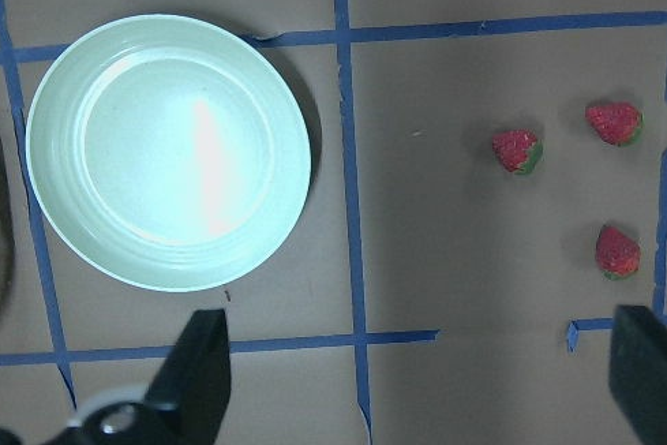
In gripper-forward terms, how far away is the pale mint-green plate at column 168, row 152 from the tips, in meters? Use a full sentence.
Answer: The pale mint-green plate at column 168, row 152 lies ahead of the gripper tips, along the gripper axis, by 0.306 metres.
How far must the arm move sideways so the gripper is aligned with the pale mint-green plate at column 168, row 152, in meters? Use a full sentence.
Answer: In the left-right direction, the pale mint-green plate at column 168, row 152 is displaced from the claw by 0.167 metres to the left.
